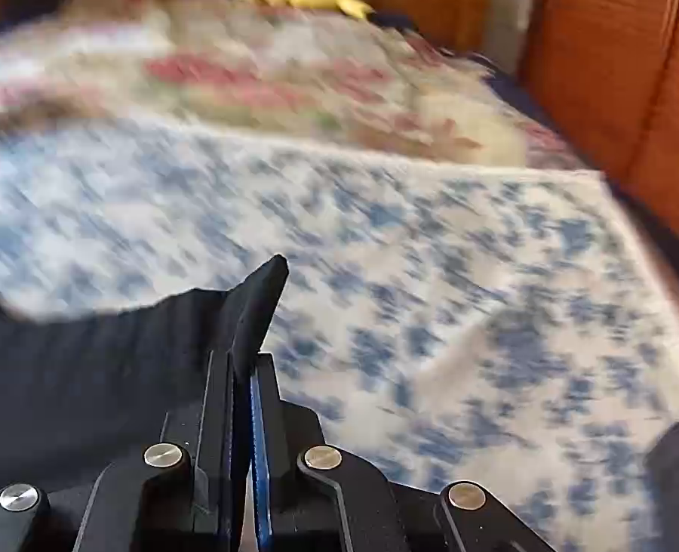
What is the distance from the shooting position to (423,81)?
1049mm

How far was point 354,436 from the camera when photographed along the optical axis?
0.28 m

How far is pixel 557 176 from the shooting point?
0.57 meters

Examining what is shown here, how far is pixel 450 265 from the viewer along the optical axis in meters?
0.43

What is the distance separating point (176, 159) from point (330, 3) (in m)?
1.13

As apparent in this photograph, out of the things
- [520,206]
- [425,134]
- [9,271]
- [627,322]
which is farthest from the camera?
[425,134]

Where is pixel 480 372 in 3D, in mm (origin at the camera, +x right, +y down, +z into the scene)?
(109, 72, 335)

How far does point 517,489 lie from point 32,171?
550 mm

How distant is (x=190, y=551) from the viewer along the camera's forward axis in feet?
0.21

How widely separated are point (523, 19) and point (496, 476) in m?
1.89

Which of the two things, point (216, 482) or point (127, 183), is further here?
point (127, 183)

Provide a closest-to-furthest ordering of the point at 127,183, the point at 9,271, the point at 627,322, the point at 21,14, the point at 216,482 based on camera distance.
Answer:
the point at 216,482
the point at 9,271
the point at 627,322
the point at 127,183
the point at 21,14

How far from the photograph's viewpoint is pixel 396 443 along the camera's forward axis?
10.94 inches

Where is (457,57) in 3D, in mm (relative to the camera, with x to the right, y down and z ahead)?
(432, -716, 1422)

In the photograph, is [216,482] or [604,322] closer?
[216,482]

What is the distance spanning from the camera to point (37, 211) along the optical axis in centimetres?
37.4

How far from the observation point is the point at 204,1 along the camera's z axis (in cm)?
124.9

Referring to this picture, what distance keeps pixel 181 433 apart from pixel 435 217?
44.4cm

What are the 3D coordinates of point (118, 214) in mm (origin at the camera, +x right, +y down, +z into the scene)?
(-207, -57, 401)

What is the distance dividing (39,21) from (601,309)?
57.81 inches

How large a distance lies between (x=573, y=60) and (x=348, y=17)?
712 mm

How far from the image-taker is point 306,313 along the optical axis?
0.35 meters

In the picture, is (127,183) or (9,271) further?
(127,183)
